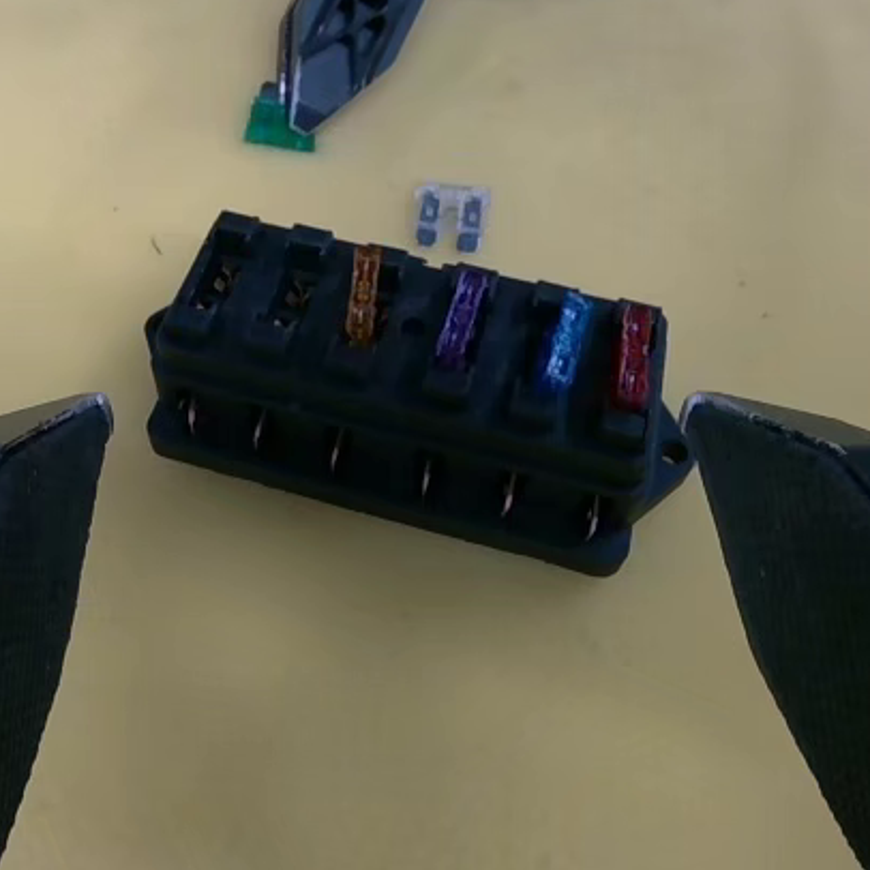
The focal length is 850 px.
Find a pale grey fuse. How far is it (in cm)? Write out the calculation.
Pixel: (455, 217)
Edges: (416, 213), (484, 221)
Span in pixels = √((484 - 416)² + (221 - 213)²) = 68 px
Physical span ≈ 1.6 cm
Depth = focal length · physical span / span in pixels = 850 · 1.6 / 68 = 20.0 cm
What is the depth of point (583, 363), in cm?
14.6
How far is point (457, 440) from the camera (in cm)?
14.1
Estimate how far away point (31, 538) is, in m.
0.077
